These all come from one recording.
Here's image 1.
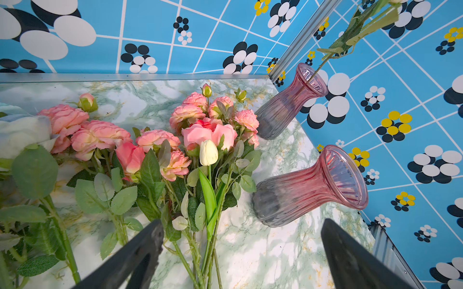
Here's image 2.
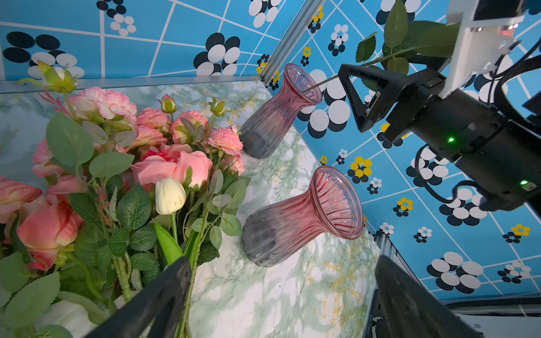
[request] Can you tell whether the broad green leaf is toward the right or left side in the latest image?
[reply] left
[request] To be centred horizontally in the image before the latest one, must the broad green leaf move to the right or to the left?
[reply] right
